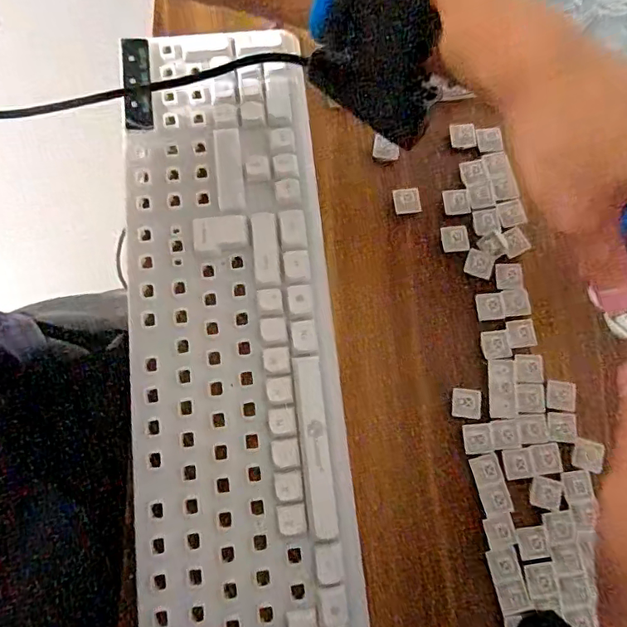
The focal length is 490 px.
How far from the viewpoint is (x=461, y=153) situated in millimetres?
342

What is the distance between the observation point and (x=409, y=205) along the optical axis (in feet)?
1.087

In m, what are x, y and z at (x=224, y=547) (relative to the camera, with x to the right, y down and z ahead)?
(-0.051, 0.133, 0.280)

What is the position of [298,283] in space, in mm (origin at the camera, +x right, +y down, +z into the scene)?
(-10, -19, 313)

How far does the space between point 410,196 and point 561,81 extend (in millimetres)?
132

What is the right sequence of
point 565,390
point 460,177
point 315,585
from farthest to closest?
point 460,177 → point 565,390 → point 315,585

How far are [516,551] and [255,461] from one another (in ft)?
0.528

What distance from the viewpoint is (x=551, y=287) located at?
1.052ft

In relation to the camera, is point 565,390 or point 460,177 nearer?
point 565,390

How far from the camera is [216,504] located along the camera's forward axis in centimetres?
28.5

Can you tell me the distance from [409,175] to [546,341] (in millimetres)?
141

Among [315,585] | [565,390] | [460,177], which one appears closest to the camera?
[315,585]

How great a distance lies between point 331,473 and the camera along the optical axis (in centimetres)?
28.5

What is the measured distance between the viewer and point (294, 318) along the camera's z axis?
0.307 metres

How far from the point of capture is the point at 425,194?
1.101 feet

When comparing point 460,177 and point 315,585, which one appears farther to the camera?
point 460,177

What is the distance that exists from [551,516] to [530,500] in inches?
0.56

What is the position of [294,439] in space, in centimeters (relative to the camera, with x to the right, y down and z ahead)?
(-1.1, 7.5, 29.3)

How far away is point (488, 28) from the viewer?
0.196 metres

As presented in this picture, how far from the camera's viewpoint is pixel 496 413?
303mm

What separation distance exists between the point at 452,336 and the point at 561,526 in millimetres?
127

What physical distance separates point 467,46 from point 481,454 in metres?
0.220

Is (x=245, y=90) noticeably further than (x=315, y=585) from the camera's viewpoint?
Yes
